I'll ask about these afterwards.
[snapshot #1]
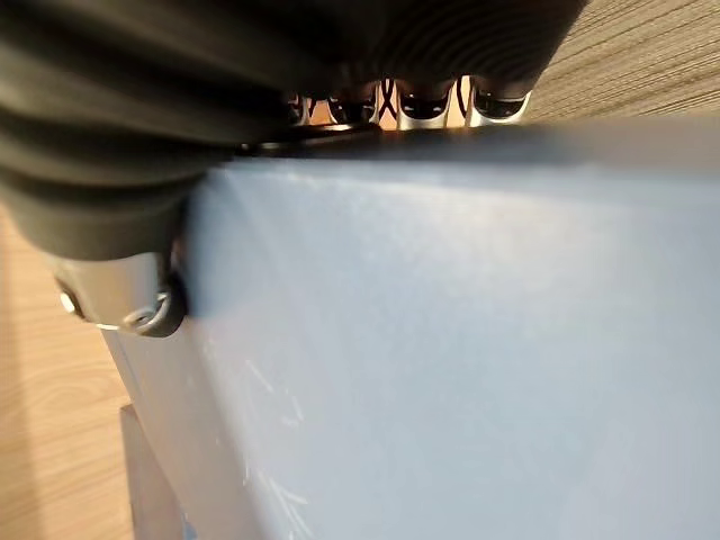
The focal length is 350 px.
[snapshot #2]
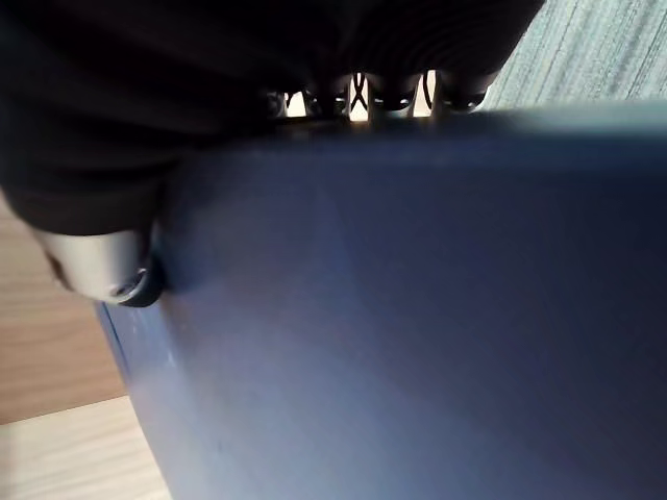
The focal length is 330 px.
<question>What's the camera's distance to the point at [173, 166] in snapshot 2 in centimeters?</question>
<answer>7.2 centimeters</answer>
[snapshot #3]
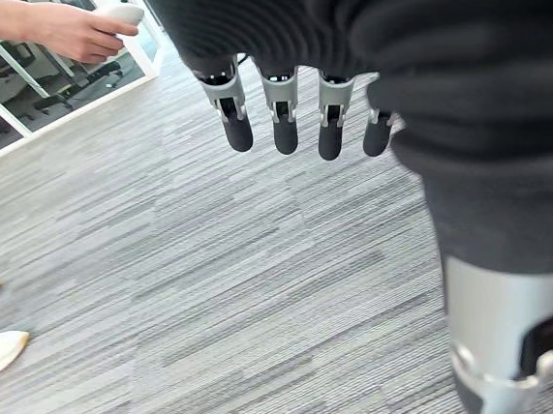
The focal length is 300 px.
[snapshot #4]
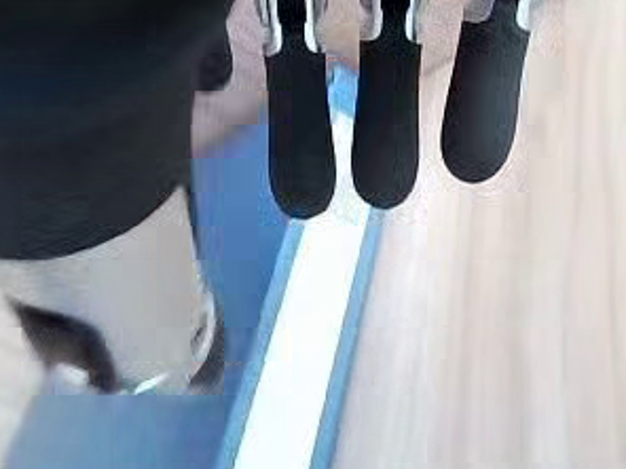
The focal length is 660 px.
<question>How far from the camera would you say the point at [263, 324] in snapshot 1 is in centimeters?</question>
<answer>8.0 centimeters</answer>
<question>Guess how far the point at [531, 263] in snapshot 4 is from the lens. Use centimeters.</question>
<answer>21.4 centimeters</answer>
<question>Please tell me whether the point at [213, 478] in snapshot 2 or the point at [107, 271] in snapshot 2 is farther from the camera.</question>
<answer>The point at [213, 478] in snapshot 2</answer>
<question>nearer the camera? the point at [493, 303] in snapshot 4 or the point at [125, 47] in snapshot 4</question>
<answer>The point at [125, 47] in snapshot 4</answer>
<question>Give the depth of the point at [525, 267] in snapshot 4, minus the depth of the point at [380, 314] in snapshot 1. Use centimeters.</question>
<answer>15.8 centimeters</answer>
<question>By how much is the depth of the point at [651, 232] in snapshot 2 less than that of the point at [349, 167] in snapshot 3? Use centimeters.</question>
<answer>64.9 centimeters</answer>
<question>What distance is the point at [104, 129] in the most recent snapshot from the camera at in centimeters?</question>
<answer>6.7 centimeters</answer>
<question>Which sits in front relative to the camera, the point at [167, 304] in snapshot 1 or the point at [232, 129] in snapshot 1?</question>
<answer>The point at [232, 129] in snapshot 1</answer>
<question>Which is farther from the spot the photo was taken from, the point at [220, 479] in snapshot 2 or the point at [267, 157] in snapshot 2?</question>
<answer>The point at [220, 479] in snapshot 2</answer>
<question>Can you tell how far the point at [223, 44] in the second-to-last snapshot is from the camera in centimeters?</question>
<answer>8.3 centimeters</answer>
